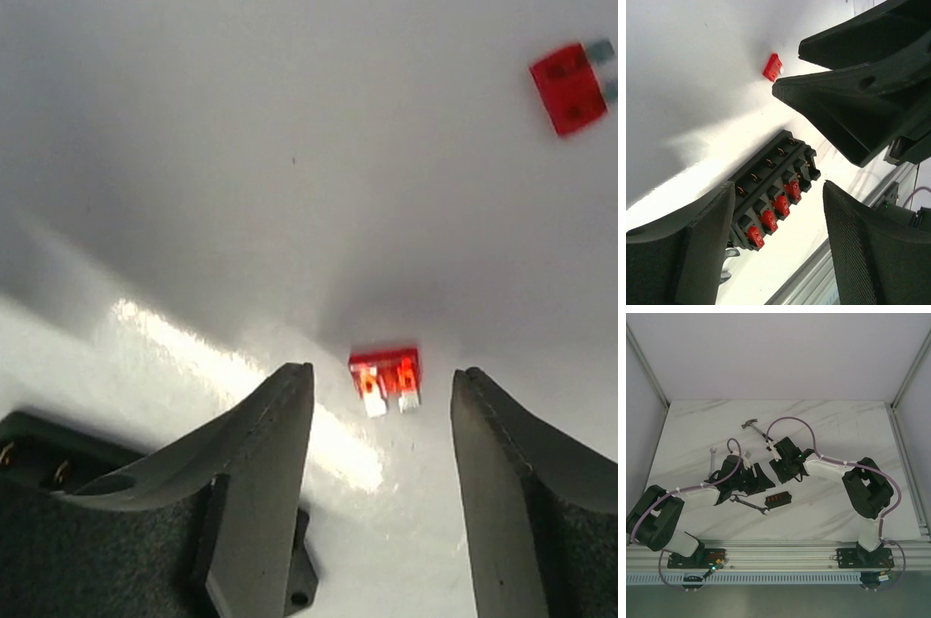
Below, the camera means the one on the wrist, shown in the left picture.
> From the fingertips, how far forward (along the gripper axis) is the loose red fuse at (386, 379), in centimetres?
0.8 cm.
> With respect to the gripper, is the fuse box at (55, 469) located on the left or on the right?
Looks like left.
